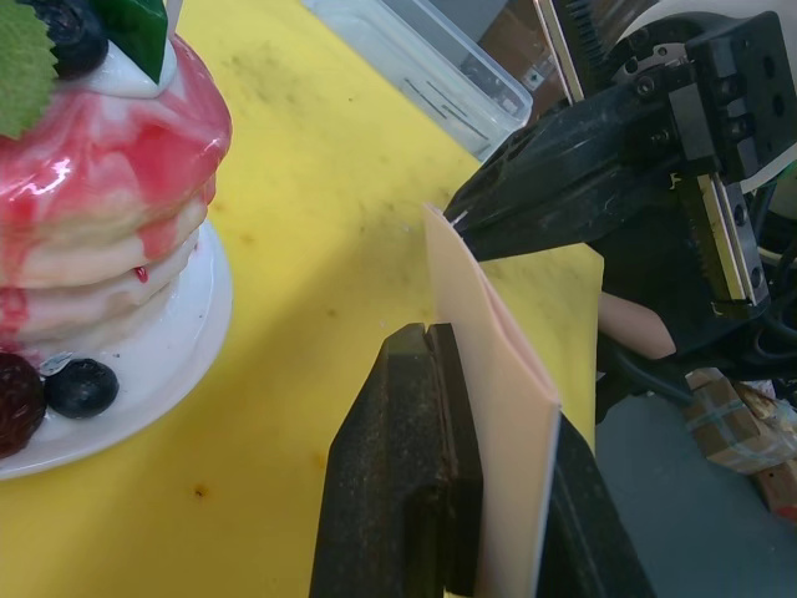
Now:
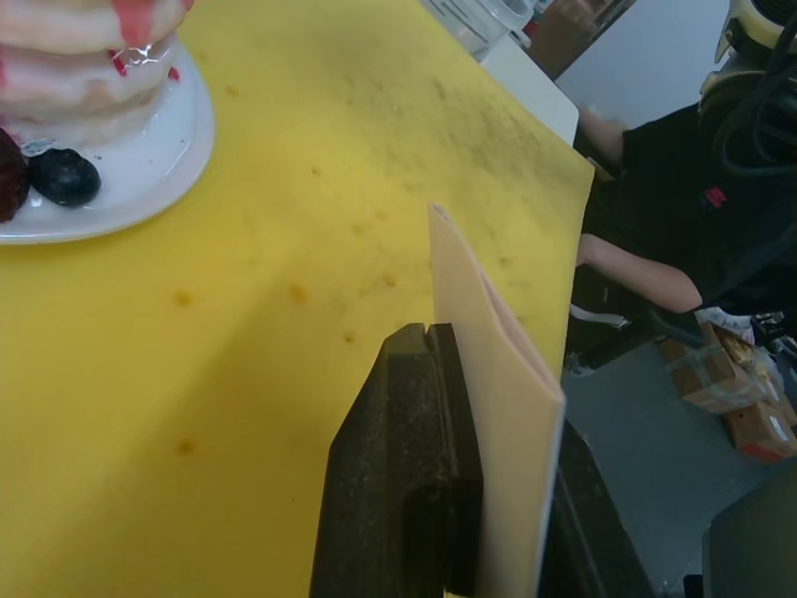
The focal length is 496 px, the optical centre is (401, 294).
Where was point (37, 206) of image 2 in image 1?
[54, 425]
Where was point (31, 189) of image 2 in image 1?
[47, 411]
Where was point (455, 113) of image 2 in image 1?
hidden
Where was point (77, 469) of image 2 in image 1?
out of view
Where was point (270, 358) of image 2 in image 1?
[291, 550]
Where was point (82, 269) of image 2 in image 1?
[97, 477]
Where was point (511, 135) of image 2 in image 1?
hidden
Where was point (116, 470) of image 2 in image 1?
out of view
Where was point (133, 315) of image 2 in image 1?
[149, 525]
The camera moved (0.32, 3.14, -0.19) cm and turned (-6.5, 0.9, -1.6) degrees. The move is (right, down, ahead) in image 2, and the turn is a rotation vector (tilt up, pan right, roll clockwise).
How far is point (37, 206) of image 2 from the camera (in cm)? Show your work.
Match in image 1: (54, 425)
Lens distortion: small
Corrected for the turn = (54, 425) rotated by (6.5, -0.9, 1.6) degrees = (47, 358)
Shift in y = 358 - 206 = 152 px
Pixels from centre = 358 - 294 = 64 px
Depth = (focal length * move down - pixels from centre * move ahead) / shift = (496 * 3.14 - 64 * (-0.19)) / 152 = (1557.44 - (-12.16)) / 152 = 1569.6 / 152 = 10.3 cm
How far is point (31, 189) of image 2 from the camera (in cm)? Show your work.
Match in image 1: (47, 411)
Lens distortion: small
Corrected for the turn = (47, 411) rotated by (6.5, -0.9, 1.6) degrees = (40, 344)
Shift in y = 344 - 189 = 155 px
Pixels from centre = 344 - 294 = 50 px
Depth = (focal length * move down - pixels from centre * move ahead) / shift = (496 * 3.14 - 50 * (-0.19)) / 155 = (1557.44 - (-9.5)) / 155 = 1566.94 / 155 = 10.1 cm
